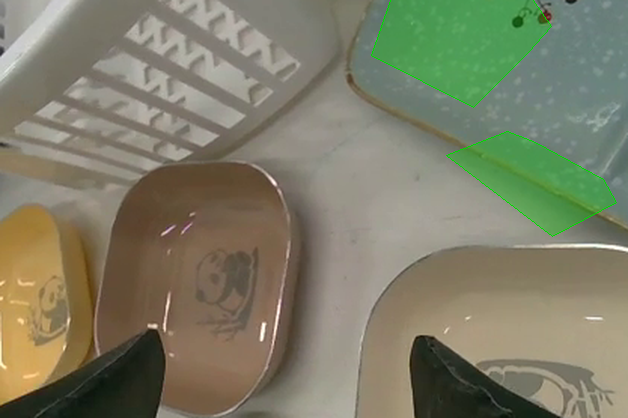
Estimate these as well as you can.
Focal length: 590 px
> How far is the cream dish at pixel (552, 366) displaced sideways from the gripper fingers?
11.1 cm right.
